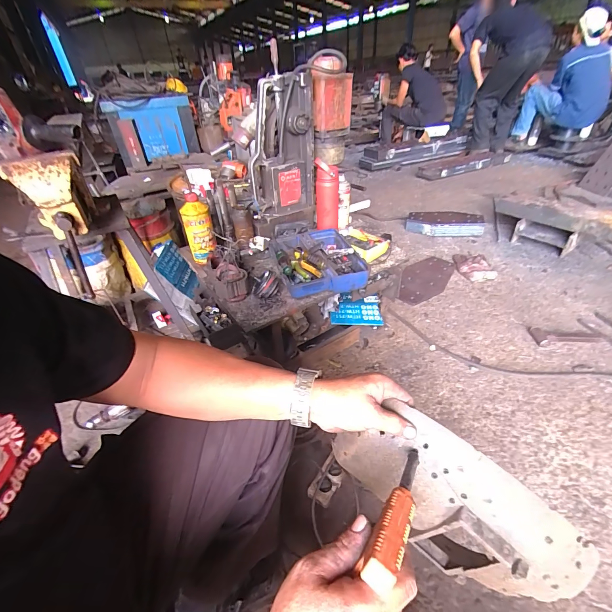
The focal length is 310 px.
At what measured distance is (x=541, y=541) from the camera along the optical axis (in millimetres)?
320

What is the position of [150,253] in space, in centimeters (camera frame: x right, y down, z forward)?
(-62.8, -21.3, 126.2)

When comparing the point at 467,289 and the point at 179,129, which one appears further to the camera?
the point at 179,129

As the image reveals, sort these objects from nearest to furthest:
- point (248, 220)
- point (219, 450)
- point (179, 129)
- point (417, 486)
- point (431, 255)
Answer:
point (417, 486) → point (219, 450) → point (248, 220) → point (431, 255) → point (179, 129)

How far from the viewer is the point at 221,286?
0.835 m

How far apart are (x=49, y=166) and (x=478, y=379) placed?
1275mm

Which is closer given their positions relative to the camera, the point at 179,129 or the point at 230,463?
the point at 230,463

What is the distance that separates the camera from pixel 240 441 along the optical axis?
42.8 centimetres

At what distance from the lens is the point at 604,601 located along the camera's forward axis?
1.919 feet

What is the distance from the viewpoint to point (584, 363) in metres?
1.035

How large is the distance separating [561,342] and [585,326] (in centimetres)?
17.0

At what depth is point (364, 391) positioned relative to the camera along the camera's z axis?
36.7 cm

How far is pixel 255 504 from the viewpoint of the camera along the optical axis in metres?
0.472

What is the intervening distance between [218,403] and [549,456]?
88.2 cm

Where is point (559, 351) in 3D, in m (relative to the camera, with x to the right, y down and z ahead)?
(0.874, 0.157, 1.077)

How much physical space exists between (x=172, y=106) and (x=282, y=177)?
6.209ft

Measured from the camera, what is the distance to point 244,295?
0.876 metres

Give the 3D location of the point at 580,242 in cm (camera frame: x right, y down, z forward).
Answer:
(147.8, -34.3, 168.0)

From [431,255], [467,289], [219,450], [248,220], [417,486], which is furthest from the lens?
[431,255]

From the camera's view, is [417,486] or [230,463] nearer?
[417,486]

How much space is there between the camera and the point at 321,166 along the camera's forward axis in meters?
0.994

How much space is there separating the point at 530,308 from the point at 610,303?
329mm

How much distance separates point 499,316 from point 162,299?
49.61 inches
